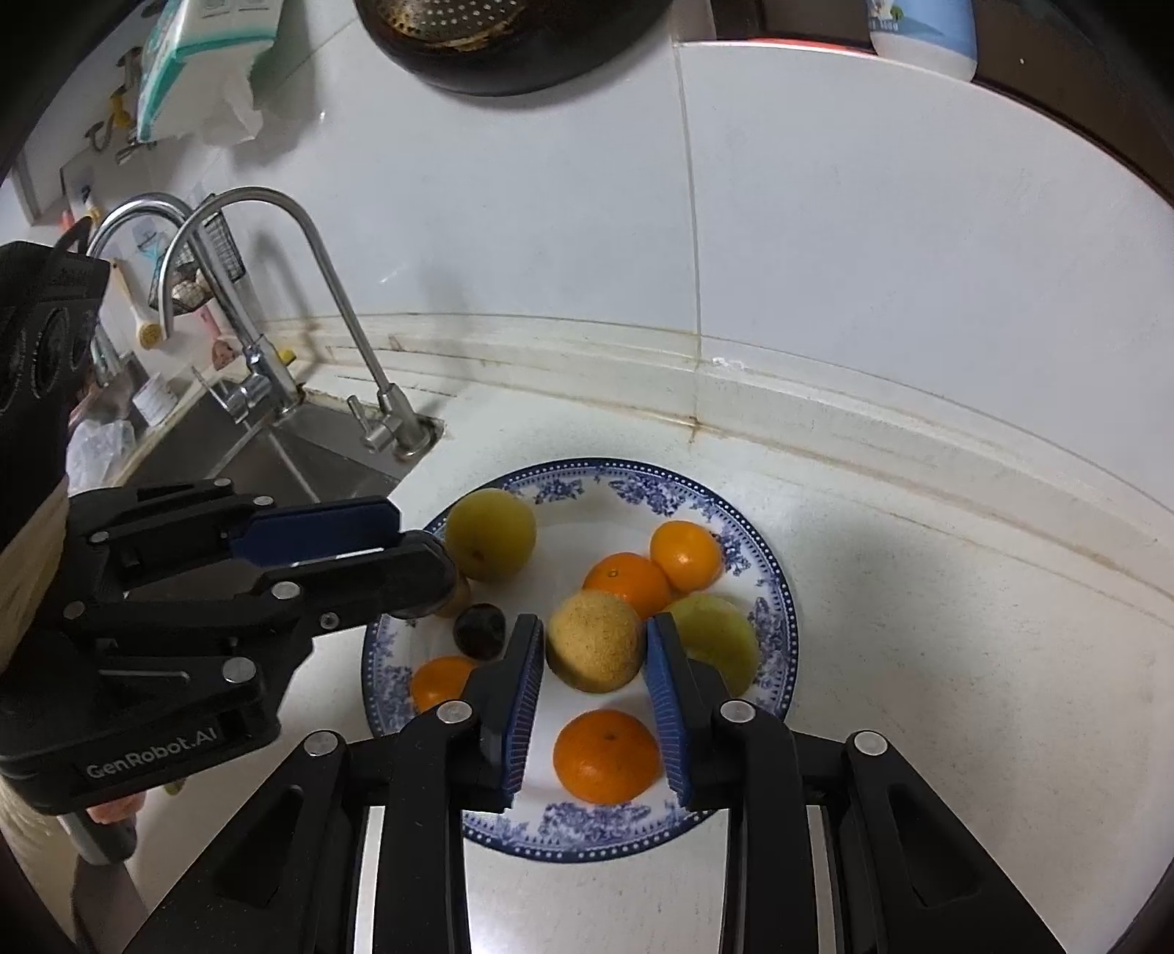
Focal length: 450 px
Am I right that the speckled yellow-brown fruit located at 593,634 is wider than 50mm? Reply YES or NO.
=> NO
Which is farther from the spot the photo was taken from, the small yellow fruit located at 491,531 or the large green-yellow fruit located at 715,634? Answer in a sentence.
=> Looking at the small yellow fruit located at 491,531 and the large green-yellow fruit located at 715,634, the one further back is the small yellow fruit.
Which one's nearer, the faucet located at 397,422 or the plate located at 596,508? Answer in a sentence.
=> When the faucet located at 397,422 and the plate located at 596,508 are compared by distance to the camera, the closer is the plate.
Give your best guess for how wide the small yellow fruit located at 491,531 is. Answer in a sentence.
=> Width-wise, the small yellow fruit located at 491,531 comes in at 4.8cm.
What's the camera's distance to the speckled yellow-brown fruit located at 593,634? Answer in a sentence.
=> The speckled yellow-brown fruit located at 593,634 lies at roughly 11.0cm from the camera.
